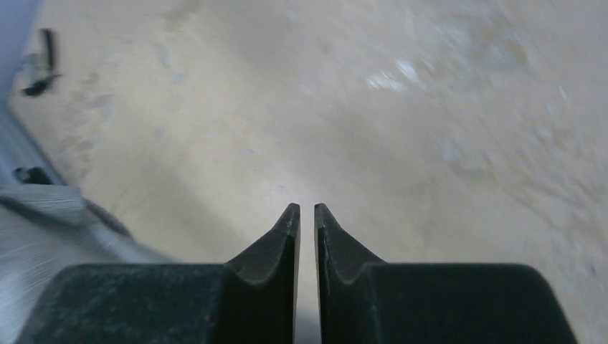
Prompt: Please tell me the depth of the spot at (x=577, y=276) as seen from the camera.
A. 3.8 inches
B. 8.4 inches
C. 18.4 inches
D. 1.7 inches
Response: B

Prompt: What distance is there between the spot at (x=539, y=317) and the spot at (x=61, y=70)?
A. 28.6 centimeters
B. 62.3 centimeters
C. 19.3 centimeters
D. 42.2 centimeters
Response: B

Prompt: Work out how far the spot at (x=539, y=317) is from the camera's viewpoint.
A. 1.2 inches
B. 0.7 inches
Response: A

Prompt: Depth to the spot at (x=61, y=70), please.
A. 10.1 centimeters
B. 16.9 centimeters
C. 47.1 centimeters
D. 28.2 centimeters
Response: C

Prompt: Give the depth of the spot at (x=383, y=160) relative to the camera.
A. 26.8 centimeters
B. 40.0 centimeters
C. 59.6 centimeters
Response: A

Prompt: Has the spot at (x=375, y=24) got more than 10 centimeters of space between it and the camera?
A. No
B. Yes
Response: B

